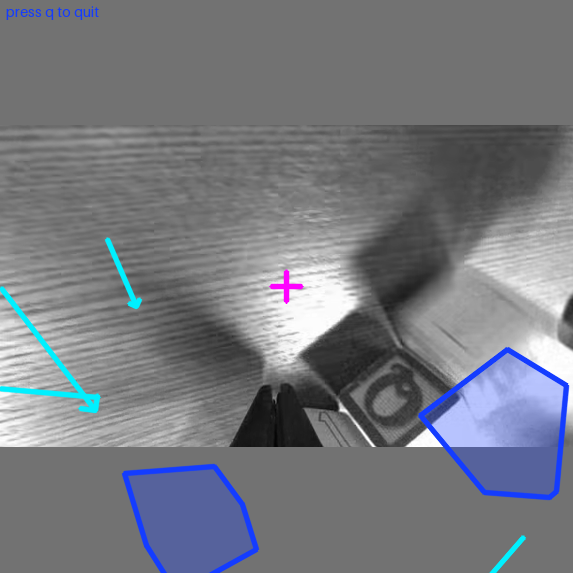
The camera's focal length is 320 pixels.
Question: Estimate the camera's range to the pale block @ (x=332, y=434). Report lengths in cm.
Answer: 10.4 centimetres, roughly.

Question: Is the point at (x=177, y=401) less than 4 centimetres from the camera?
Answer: No.

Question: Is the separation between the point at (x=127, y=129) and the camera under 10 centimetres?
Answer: Yes.

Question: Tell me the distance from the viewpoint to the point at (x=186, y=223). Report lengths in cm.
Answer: The depth is 7.2 centimetres.

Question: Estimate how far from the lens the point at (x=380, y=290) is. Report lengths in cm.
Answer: I'd estimate 10.4 centimetres.

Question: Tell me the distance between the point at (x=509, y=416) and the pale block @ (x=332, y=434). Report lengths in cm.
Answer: Straight line: 14.2 centimetres.

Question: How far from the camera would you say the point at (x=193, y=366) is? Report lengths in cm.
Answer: Approximately 8.7 centimetres.

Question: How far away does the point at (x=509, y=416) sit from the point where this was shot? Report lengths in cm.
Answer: I'd say 18.3 centimetres.

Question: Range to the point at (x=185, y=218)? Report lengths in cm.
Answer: Around 7.2 centimetres.

